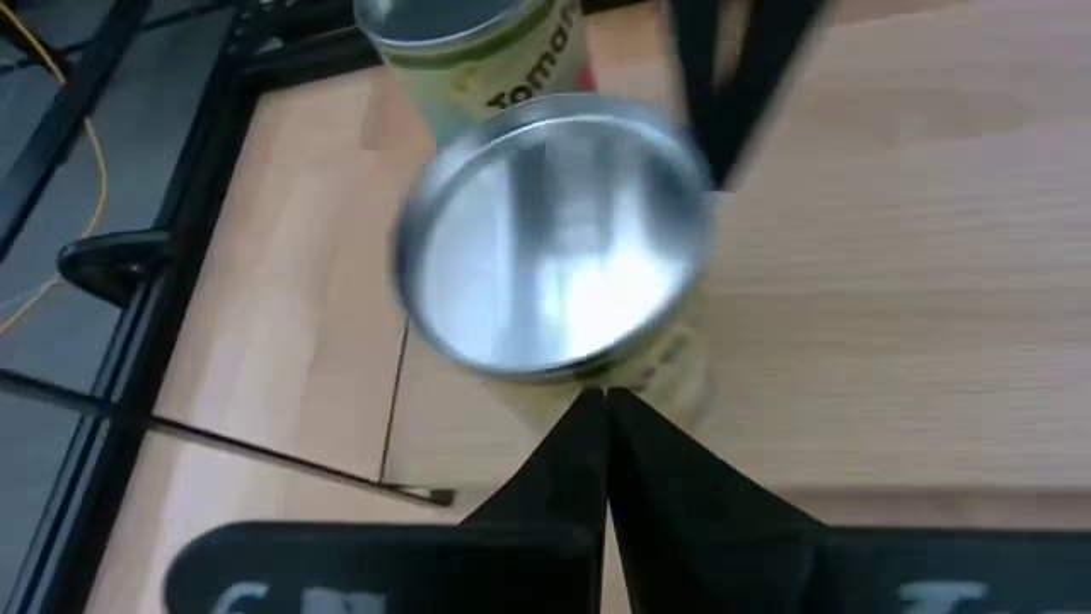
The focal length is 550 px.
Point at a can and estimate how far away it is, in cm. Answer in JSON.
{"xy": [483, 53], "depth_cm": 15.6}
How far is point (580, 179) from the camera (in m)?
0.12
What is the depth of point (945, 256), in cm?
18.6
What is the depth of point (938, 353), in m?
0.17
